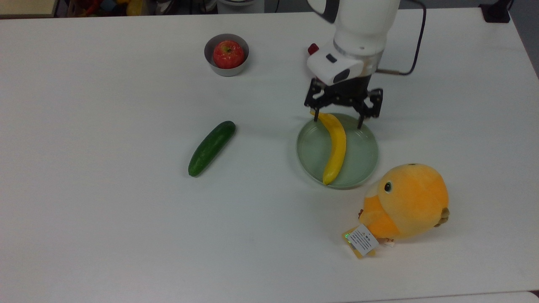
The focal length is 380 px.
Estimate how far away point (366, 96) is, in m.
0.725
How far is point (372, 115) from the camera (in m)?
0.758
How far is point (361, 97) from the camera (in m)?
0.725
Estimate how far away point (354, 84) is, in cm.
67.3
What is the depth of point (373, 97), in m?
0.730
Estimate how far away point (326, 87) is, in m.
0.729
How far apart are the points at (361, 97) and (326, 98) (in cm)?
7.2
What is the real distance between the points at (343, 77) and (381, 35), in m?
0.087
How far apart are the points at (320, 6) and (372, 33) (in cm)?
10.0
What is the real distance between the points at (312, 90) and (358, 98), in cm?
9.0
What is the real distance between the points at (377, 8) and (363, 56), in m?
0.086
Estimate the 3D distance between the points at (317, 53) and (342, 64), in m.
0.051
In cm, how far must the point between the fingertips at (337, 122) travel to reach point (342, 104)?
6.8
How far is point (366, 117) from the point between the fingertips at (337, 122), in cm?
6.8
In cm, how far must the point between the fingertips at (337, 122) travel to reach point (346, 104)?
7.0
